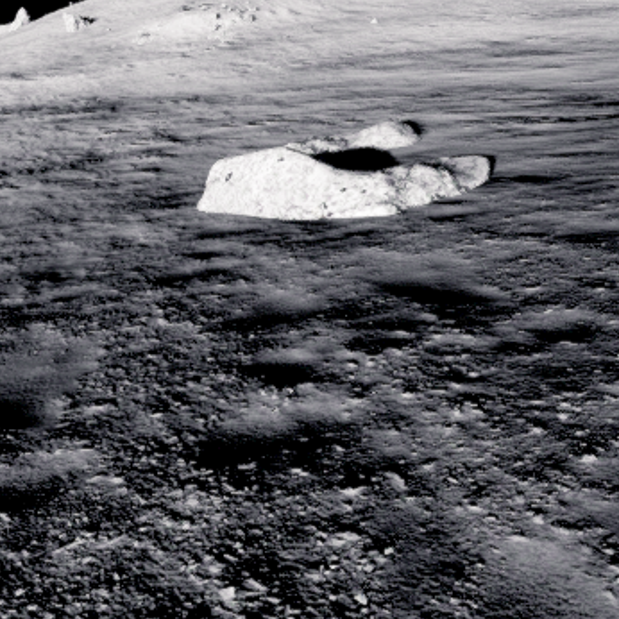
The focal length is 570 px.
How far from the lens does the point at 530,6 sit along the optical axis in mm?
52374

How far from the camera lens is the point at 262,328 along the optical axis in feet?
18.5

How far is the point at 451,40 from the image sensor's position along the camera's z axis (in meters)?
42.6

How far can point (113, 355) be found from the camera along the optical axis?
5530mm

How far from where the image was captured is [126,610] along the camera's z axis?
9.12 feet

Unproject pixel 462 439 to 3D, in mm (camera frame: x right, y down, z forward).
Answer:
(934, 781, 3621)

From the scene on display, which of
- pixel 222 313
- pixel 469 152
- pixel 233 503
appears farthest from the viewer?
pixel 469 152

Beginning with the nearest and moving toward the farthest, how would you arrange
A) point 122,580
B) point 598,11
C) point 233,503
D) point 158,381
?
point 122,580, point 233,503, point 158,381, point 598,11

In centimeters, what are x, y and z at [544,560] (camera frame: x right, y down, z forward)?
(106, 112, 271)

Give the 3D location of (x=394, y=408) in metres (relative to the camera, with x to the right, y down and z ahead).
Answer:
(0.58, 0.67, 4.04)

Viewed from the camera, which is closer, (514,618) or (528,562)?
(514,618)

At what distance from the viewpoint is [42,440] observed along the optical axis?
4269mm

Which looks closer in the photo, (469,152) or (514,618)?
(514,618)

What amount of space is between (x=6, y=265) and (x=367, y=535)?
8519 mm

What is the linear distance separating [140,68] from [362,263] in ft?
148

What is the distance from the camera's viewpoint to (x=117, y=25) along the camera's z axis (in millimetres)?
66457

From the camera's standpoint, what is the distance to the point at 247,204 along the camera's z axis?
10.5 meters

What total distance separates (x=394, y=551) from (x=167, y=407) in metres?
2.25

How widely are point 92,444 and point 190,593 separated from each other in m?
1.70

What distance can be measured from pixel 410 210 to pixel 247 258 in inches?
118

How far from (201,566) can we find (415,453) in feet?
4.54

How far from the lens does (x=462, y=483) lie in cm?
325

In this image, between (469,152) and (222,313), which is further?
(469,152)
